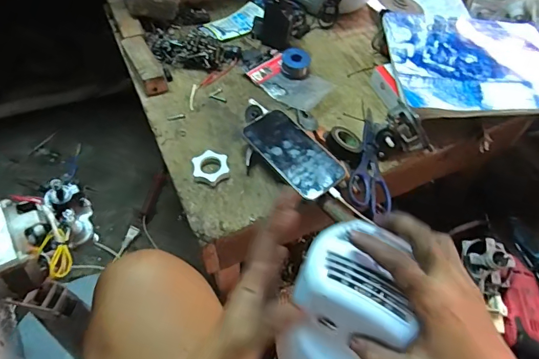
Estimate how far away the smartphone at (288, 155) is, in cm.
60.8
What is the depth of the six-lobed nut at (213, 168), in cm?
61.0
